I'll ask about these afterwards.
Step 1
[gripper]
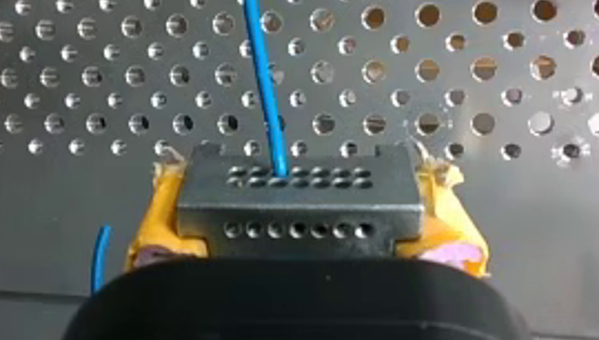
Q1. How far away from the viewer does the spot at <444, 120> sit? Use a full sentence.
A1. The spot at <444, 120> has a depth from the camera of 0.267 m.

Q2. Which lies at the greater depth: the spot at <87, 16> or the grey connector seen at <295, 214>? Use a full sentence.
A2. Out of the spot at <87, 16> and the grey connector seen at <295, 214>, the one further from the camera is the spot at <87, 16>.

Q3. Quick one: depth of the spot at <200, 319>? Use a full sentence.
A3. The distance from the camera to the spot at <200, 319> is 0.081 m.

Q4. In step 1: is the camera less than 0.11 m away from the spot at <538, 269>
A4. No

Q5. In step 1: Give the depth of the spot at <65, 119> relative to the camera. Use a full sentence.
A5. The camera sees the spot at <65, 119> at a depth of 0.293 m.

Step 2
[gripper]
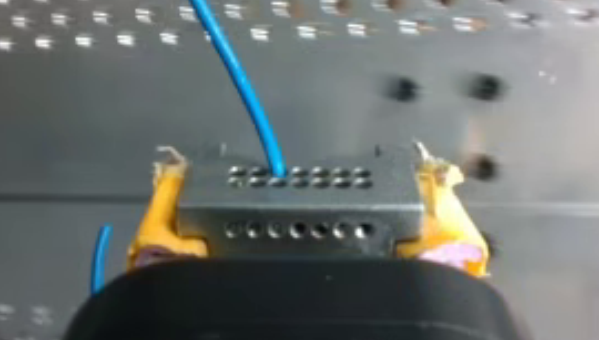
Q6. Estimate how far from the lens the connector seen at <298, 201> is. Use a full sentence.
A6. Seen from the camera, the connector seen at <298, 201> lies at a depth of 0.116 m.

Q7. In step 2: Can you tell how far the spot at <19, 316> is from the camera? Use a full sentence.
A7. By my estimate, the spot at <19, 316> is 0.320 m from the camera.

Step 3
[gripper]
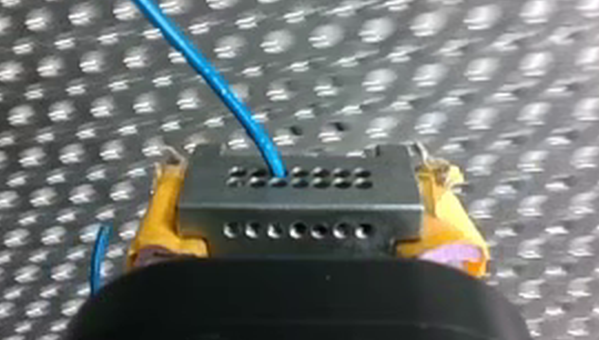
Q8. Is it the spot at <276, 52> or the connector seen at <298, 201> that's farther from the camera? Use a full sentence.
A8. Between the spot at <276, 52> and the connector seen at <298, 201>, the more distant from the lens is the spot at <276, 52>.

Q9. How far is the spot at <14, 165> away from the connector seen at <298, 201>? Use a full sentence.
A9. In the real scene, the spot at <14, 165> and the connector seen at <298, 201> are separated by 0.236 m, point to point.

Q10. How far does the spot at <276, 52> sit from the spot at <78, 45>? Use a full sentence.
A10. Measured in 3D, the distance from the spot at <78, 45> to the spot at <276, 52> is 0.086 m.

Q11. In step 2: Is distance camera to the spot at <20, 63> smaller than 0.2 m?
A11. No

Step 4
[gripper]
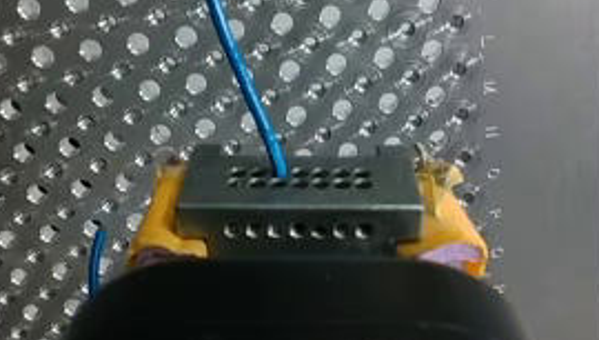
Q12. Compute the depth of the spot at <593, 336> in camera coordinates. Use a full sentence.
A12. The spot at <593, 336> appears at a camera distance of 0.364 m.

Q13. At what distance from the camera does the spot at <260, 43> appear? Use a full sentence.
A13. The depth of the spot at <260, 43> is 0.302 m.

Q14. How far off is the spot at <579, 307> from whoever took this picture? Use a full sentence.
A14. The camera's distance to the spot at <579, 307> comes out to 0.356 m.

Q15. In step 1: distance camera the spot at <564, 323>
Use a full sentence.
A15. The camera depth at the spot at <564, 323> is 0.270 m.

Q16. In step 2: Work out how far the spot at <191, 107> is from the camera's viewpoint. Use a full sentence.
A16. The camera sees the spot at <191, 107> at a depth of 0.290 m.

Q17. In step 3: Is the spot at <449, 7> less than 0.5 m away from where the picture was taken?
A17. Yes

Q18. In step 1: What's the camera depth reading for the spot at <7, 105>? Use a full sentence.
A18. Measured from the camera, the spot at <7, 105> is 0.299 m away.

